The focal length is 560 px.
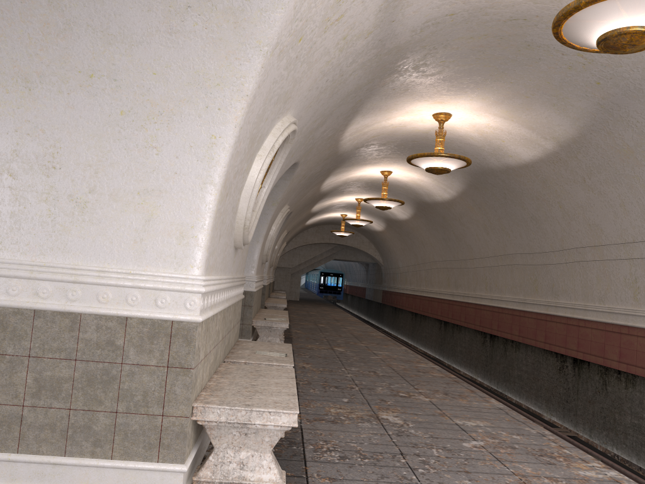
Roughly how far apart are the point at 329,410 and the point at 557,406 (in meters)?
6.60

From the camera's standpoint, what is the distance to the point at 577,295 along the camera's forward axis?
31.9 feet

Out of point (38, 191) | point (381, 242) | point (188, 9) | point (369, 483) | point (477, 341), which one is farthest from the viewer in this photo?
point (381, 242)

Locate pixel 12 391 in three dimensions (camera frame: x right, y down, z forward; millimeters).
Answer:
(-1688, 811, 3039)

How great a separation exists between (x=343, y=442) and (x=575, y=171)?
20.0 feet

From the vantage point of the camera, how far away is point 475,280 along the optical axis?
1491 cm

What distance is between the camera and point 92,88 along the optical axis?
2.99 meters

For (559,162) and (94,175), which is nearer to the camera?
(94,175)

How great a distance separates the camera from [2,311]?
10.0 ft

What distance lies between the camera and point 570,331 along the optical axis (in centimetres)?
987

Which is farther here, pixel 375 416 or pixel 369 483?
pixel 375 416

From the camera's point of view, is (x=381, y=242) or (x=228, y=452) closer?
(x=228, y=452)

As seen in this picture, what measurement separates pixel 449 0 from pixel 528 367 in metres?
8.83

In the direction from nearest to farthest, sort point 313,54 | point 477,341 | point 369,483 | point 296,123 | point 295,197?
point 369,483
point 313,54
point 296,123
point 295,197
point 477,341

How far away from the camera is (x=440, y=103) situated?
824cm

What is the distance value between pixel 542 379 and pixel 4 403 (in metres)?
10.2

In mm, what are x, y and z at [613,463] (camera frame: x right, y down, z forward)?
(3801, 2895, 7303)

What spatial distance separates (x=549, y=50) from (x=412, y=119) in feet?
10.1

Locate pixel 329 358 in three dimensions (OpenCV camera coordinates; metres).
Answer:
(0.12, 1.89, 9.08)

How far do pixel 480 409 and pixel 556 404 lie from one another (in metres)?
5.10

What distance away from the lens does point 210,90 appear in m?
3.00

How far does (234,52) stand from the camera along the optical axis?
289cm

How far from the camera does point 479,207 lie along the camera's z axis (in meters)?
12.7
